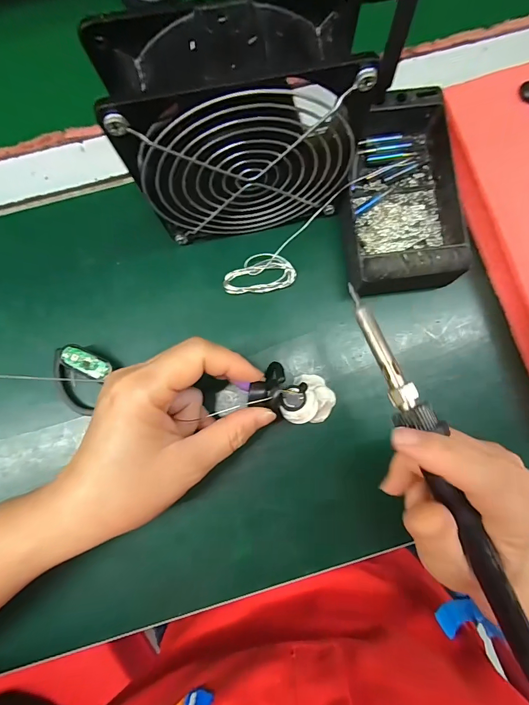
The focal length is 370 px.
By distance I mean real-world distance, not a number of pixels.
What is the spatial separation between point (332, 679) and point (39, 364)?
0.262 metres

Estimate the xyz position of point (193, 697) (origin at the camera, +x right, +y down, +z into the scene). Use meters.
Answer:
(-0.038, 0.185, 0.187)

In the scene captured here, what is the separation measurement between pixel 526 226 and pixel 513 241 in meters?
0.014

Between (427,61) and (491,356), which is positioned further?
(427,61)

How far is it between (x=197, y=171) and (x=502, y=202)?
19.7cm

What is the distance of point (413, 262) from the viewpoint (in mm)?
226

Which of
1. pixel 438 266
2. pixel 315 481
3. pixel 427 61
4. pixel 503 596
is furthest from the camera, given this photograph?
pixel 427 61

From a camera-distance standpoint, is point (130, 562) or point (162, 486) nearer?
point (162, 486)

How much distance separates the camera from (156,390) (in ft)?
0.577

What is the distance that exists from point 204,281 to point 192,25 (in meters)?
0.136

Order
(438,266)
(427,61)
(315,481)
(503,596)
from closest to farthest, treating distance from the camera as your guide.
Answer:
(503,596)
(438,266)
(315,481)
(427,61)

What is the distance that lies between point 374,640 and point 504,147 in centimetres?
33.5

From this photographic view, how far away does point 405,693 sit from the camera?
0.601ft

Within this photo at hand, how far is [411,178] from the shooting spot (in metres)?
0.265

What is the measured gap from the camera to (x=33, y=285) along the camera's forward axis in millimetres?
269

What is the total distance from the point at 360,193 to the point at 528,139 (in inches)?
4.58

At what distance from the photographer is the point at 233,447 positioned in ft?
0.636

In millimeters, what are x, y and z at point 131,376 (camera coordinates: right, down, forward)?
(-62, 12, 176)

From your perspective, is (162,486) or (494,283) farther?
(494,283)

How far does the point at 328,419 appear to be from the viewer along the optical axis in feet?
0.837

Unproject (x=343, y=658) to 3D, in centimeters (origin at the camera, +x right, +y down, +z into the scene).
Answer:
(4.7, 18.2, 20.3)

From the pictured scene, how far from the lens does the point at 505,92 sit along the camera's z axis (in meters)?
0.251

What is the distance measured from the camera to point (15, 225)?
0.904 feet
